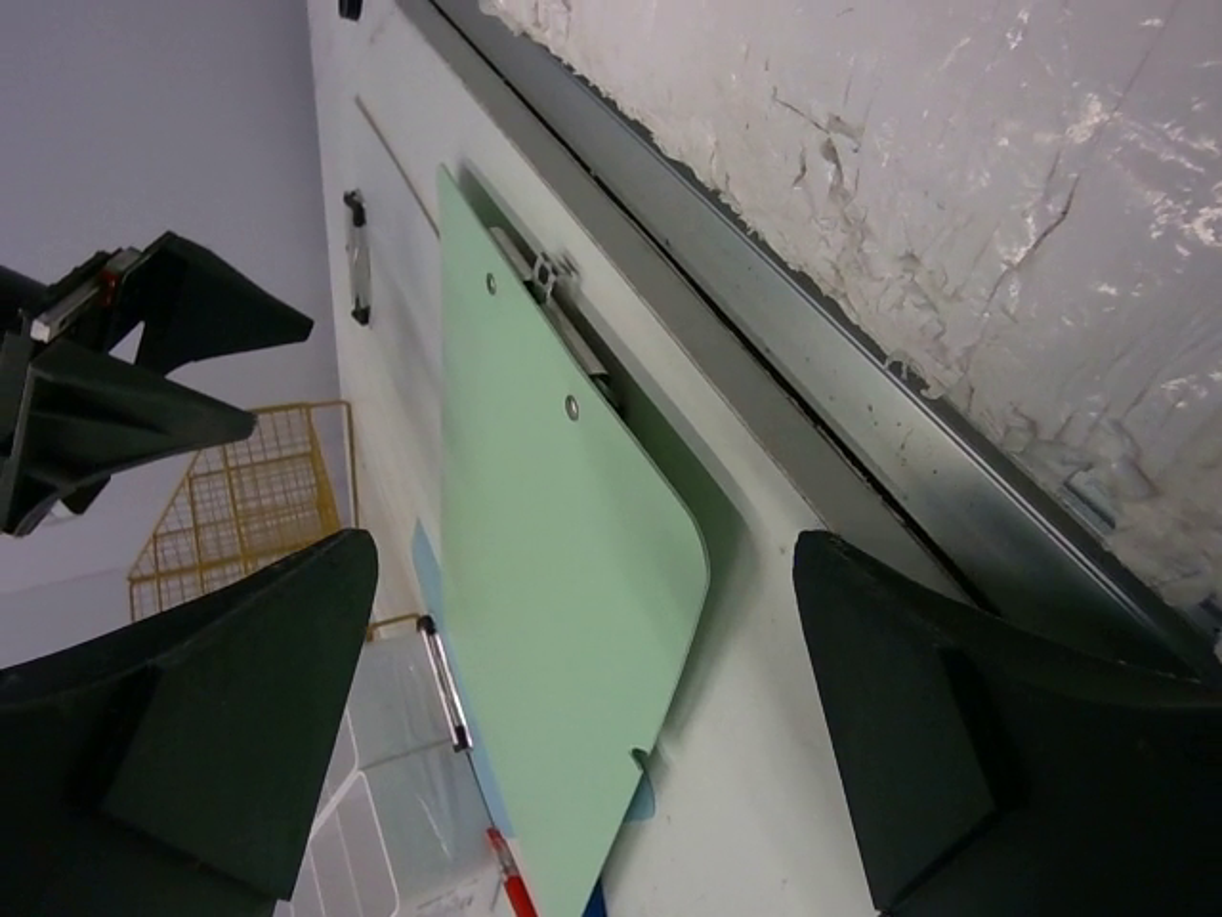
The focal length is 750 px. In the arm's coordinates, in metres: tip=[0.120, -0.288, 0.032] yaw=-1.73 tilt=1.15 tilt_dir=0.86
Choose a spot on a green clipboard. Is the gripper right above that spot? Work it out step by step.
Green clipboard: pixel (575, 564)
Where the gripper would land: (748, 508)
Offset right in the picture ≈ -0.086 m
Offset up in the picture ≈ -0.055 m
Picture right, in the arm's axes = (cos(yaw), sin(yaw)) = (cos(-1.73), sin(-1.73)) = (-0.159, -0.987)
Picture up, in the arm's axes = (-sin(yaw), cos(yaw)) = (0.987, -0.159)
Move = offset right · picture right + offset up · picture up = -0.086 · (-0.159, -0.987) + (-0.055) · (0.987, -0.159) = (-0.041, 0.094) m
New position = tip + move = (0.120, -0.288) + (-0.041, 0.094) = (0.079, -0.194) m
Length of the move = √((-0.041)² + 0.094²) = 0.103 m
Lined up (within 0.02 m)? 0.103 ≥ 0.02, so no
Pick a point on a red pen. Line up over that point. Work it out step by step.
Red pen: pixel (516, 889)
Where the gripper would land: (748, 508)
Offset right in the picture ≈ -0.191 m
Offset up in the picture ≈ -0.335 m
Picture right, in the arm's axes = (cos(yaw), sin(yaw)) = (cos(-1.73), sin(-1.73)) = (-0.159, -0.987)
Picture up, in the arm's axes = (-sin(yaw), cos(yaw)) = (0.987, -0.159)
Move = offset right · picture right + offset up · picture up = -0.191 · (-0.159, -0.987) + (-0.335) · (0.987, -0.159) = (-0.300, 0.242) m
New position = tip + move = (0.120, -0.288) + (-0.300, 0.242) = (-0.180, -0.046) m
Length of the move = √((-0.300)² + 0.242²) = 0.385 m
Lined up before moving (within 0.02 m)? 0.385 ≥ 0.02, so no
